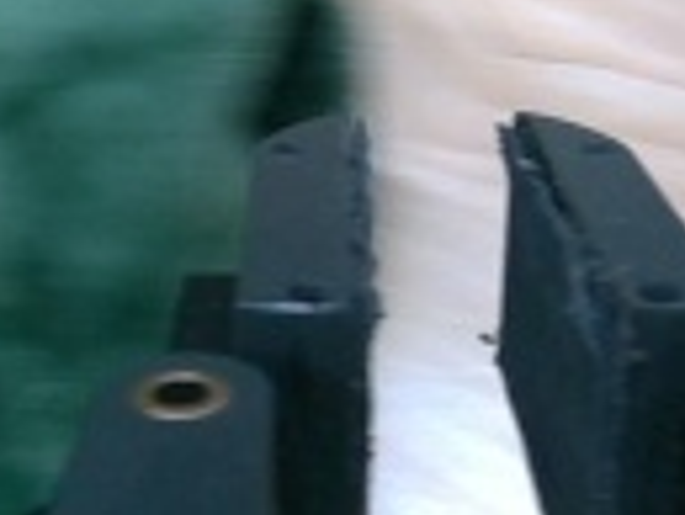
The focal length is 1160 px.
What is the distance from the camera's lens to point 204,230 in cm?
14.3

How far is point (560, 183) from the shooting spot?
0.09 meters

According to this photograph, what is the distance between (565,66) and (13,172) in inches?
4.16

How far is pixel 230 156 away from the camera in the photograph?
0.14m

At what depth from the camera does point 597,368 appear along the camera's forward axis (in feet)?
0.26

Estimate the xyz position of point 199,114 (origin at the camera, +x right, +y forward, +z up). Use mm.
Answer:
(-18, 146, 18)

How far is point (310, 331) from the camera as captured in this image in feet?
0.24

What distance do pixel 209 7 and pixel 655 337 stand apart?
3.67 inches

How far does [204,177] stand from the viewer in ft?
0.47

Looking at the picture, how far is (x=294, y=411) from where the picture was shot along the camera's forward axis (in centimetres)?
7.3

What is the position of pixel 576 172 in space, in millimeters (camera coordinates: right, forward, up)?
(19, 95, 7)

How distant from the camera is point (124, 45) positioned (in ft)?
0.49

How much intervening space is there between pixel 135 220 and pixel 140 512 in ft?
0.29

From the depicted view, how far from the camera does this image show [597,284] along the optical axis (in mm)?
81

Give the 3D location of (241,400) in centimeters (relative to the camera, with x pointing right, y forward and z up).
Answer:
(-0.6, 6.6, -0.8)
